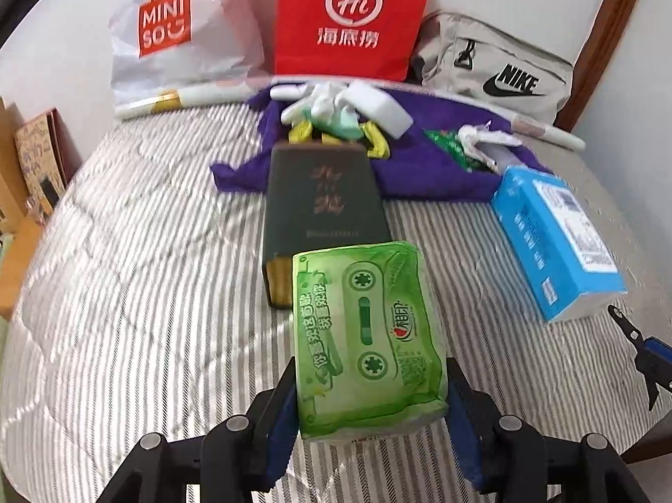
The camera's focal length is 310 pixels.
Q1. If someone blew on the grey Nike bag near (465, 56) from the side facing the middle of the photo, which way would it drift in the image, left or right?
A1. Right.

Q2. If the grey Nike bag near (465, 56) were slid sideways to the nearer side edge of the photo, which edge would it reach, left or right?
A2. Right.

